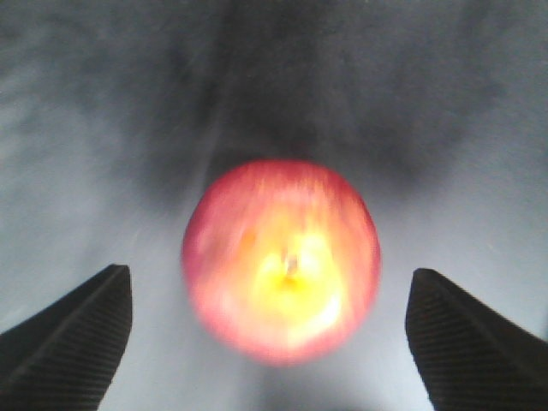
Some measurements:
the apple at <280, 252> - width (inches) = 3.1
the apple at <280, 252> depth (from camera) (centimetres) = 15.1
